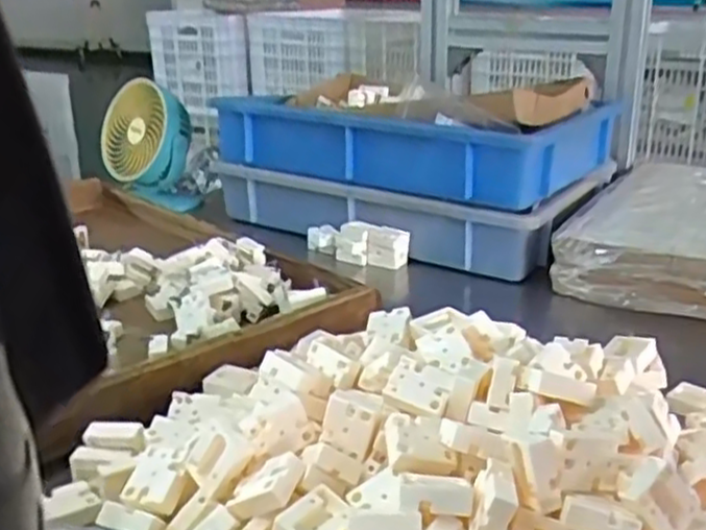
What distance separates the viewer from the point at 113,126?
110.6 cm

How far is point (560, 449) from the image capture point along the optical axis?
378mm

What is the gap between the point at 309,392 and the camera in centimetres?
46.8

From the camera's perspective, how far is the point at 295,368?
1.531 ft

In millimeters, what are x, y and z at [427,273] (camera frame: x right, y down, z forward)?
(84, 10, 890)

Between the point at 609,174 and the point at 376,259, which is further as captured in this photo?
the point at 609,174

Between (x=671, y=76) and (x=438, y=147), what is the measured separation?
3.145 ft

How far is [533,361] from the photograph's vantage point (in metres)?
0.453

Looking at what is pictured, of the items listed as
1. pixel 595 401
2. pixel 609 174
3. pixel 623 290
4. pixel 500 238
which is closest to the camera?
pixel 595 401

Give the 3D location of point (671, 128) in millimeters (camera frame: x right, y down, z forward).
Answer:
(682, -292, 1653)

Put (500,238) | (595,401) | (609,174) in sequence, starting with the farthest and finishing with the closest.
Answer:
(609,174)
(500,238)
(595,401)

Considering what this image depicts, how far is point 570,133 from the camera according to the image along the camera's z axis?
0.794 metres

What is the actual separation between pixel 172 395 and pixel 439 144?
1.193ft

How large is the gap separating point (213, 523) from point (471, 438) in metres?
0.134

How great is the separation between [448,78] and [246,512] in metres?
0.864

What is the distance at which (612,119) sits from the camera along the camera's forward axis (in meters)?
0.888

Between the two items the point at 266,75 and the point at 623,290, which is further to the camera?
the point at 266,75

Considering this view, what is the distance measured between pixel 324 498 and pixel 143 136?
760 millimetres

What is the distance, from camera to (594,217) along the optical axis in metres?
0.808

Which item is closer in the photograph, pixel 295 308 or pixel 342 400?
pixel 342 400

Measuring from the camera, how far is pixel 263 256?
31.05 inches

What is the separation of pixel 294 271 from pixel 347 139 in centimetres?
17.5

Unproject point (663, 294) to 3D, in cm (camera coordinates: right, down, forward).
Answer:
(28.5, 2.7, 70.8)
